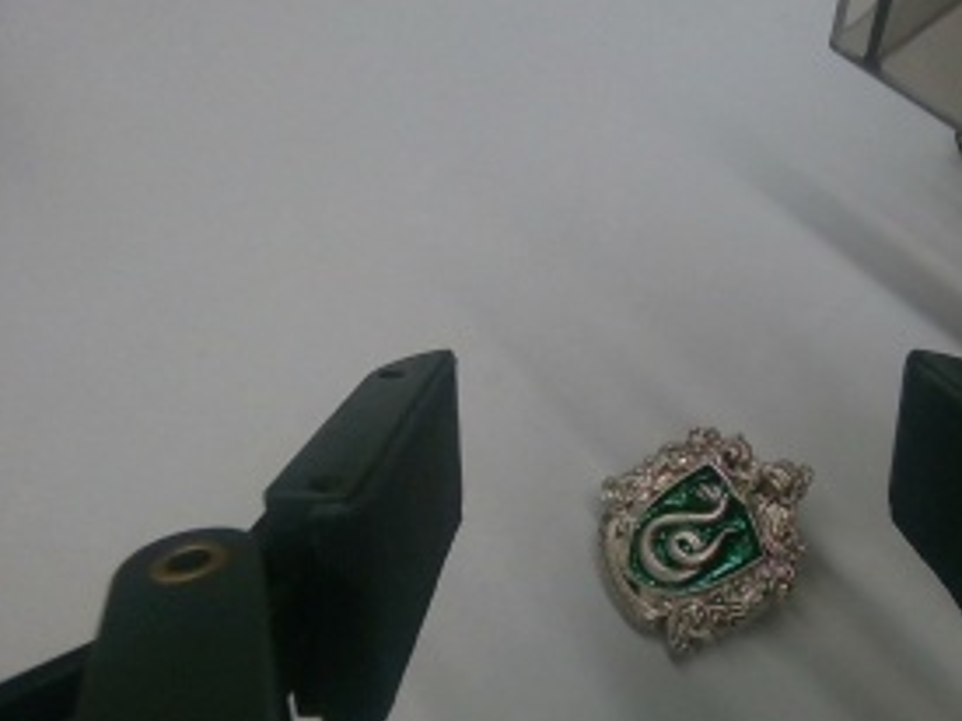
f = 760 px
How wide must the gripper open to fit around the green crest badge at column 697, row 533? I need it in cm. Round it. Approximately 4cm.
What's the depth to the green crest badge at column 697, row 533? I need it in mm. Close to 129mm.
